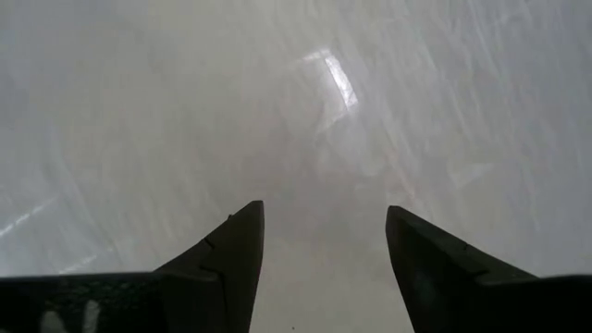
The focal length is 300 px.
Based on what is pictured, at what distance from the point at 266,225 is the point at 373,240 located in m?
0.06

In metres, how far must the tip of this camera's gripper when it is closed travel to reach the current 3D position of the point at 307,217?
0.05

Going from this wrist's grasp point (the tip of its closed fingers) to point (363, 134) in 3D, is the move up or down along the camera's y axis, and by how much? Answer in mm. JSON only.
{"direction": "up", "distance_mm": 36}

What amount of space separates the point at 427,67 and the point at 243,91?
0.10 m

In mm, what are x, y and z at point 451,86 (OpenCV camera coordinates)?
(83, -45, 162)

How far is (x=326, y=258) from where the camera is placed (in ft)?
0.53

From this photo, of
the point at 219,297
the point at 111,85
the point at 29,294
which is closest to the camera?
the point at 29,294

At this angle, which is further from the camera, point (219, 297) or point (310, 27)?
point (310, 27)

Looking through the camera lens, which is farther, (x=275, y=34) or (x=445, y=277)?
(x=275, y=34)

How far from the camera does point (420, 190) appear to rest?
0.16m

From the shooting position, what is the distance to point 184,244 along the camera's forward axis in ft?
0.52

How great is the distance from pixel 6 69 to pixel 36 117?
0.03 m

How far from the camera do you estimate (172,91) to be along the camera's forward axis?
15.5 centimetres

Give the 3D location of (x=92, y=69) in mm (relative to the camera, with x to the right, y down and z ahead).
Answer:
(-108, -51, 153)

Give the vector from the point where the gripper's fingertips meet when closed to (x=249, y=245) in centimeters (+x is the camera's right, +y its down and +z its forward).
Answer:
(-2.4, 0.2, -3.0)

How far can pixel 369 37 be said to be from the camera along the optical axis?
0.522ft

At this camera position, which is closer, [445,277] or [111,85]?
[445,277]

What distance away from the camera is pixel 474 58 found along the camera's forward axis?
6.37 inches

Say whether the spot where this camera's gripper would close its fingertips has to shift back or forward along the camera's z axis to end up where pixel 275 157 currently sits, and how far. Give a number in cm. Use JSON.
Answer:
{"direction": "forward", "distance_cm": 5.0}

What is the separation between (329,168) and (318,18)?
0.08 metres

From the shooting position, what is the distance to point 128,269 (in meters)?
0.16

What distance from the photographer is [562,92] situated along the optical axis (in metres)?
0.16

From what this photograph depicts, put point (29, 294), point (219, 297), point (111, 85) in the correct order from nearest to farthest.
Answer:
1. point (29, 294)
2. point (219, 297)
3. point (111, 85)

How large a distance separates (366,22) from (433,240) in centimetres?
12.8

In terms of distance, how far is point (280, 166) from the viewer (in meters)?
0.16

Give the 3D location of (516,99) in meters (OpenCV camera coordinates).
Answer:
(0.120, -0.038, 0.164)

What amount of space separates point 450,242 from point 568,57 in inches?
6.44
